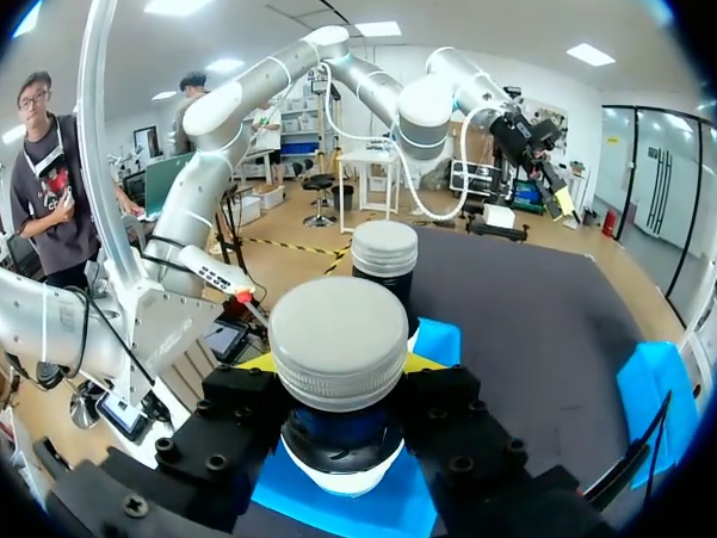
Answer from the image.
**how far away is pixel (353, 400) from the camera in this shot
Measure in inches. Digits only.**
2.6

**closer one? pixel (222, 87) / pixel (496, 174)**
pixel (222, 87)

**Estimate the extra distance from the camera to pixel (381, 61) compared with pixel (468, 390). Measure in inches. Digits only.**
121.5

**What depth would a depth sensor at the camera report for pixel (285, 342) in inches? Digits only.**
2.7

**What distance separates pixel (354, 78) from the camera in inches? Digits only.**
18.8

